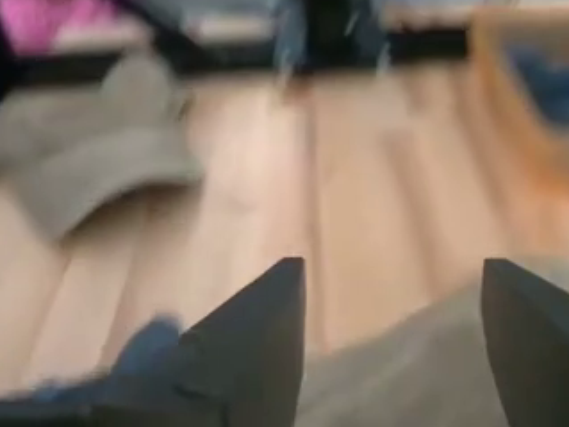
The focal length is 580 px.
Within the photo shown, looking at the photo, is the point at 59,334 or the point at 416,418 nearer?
the point at 416,418

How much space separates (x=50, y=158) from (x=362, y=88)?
0.994 ft

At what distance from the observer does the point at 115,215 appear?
1.568 ft

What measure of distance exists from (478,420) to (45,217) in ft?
1.143

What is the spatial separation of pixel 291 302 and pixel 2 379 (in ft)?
1.125

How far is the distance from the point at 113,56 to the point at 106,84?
131 mm

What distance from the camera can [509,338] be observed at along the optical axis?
0.294 feet

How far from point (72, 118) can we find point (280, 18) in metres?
0.298

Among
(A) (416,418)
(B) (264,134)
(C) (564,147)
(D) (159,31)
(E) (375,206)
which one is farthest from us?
(D) (159,31)

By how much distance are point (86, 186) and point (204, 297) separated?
0.132m

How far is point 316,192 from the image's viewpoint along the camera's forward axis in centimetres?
47.5

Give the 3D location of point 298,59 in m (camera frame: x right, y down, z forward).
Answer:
(0.017, -0.165, 0.617)

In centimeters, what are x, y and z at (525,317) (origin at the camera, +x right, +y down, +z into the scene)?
(3.6, 1.5, 8.3)

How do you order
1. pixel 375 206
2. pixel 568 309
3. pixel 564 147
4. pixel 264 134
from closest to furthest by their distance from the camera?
pixel 568 309 < pixel 564 147 < pixel 375 206 < pixel 264 134

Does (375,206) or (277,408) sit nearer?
(277,408)

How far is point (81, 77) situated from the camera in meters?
0.659

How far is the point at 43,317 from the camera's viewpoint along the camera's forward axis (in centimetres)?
40.5

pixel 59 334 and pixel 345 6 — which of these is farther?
pixel 345 6

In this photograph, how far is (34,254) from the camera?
0.454 meters

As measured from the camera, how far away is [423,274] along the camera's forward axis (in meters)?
0.396

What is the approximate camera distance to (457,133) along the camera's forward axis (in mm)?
516

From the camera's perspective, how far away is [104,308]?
406 mm

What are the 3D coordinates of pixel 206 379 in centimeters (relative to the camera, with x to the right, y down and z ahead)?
(-0.8, 1.8, 6.4)
